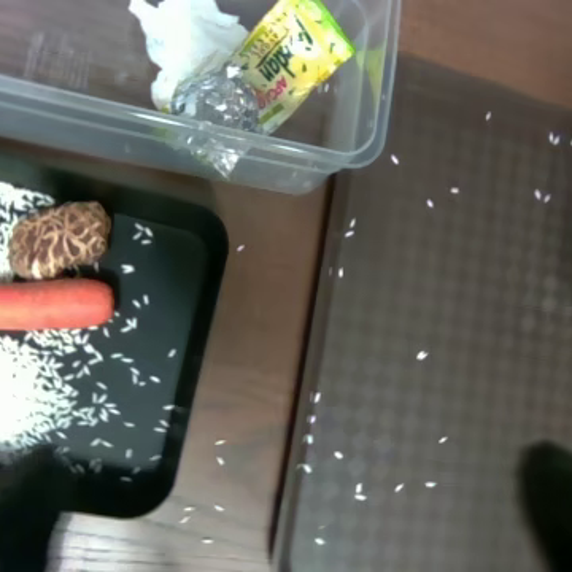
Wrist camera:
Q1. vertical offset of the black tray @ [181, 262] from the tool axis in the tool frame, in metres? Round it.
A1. Down 0.06 metres

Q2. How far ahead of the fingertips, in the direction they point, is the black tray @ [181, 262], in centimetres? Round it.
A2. 24 centimetres

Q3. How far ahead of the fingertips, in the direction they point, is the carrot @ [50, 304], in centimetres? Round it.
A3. 19 centimetres

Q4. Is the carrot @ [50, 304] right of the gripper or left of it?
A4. Left

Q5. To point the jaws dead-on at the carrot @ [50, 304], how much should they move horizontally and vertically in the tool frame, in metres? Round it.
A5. Left 0.14 metres and down 0.07 metres

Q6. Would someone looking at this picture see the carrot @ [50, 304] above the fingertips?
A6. Yes

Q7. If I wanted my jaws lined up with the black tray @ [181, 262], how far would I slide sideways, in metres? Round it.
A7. Left 0.08 metres

